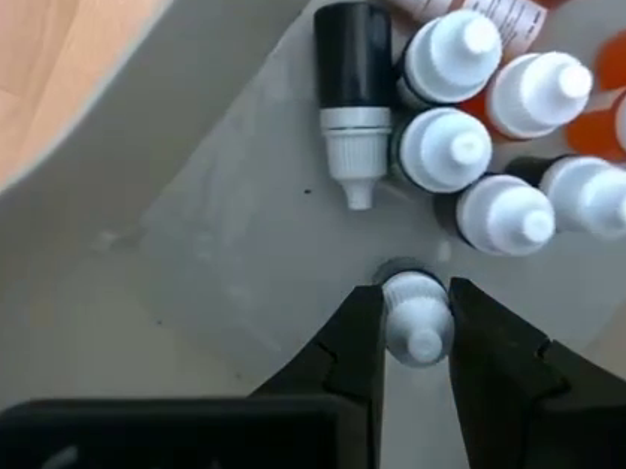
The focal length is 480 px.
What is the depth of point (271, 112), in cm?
12.3
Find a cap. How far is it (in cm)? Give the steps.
Pixel: (445, 148)
Endpoints: (406, 131), (484, 171)
Span in pixels = √((484 − 406)² + (171 − 131)²) = 88 px
Real span ≈ 1.8 cm
Distance from the camera = focal length × real span / span in pixels = 480 × 1.8 / 88 = 9.8 cm
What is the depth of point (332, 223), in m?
0.13
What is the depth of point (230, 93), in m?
0.12
